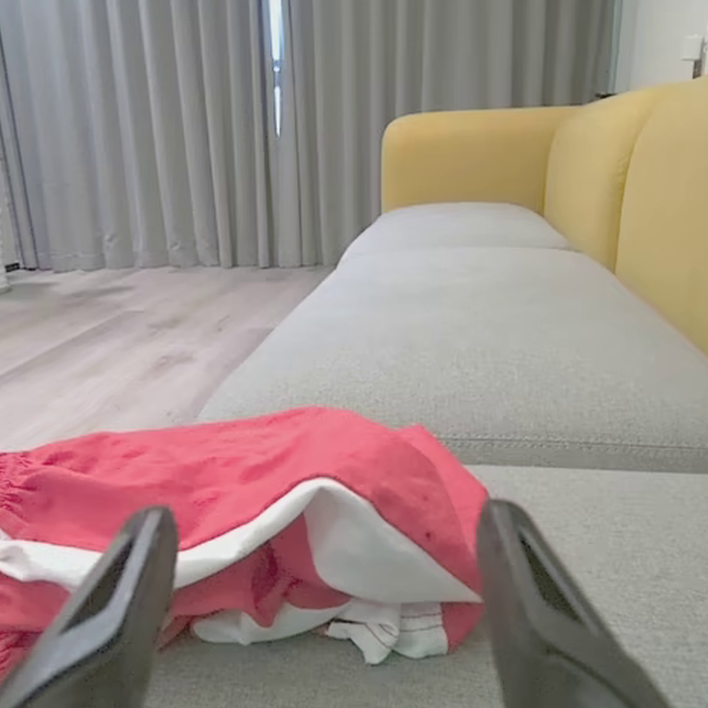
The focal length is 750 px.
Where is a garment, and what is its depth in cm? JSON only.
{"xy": [324, 503], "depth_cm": 25.0}
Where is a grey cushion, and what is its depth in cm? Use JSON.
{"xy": [493, 344], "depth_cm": 79.1}
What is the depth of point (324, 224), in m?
3.731
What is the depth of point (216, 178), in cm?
373.7
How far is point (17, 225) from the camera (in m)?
3.990
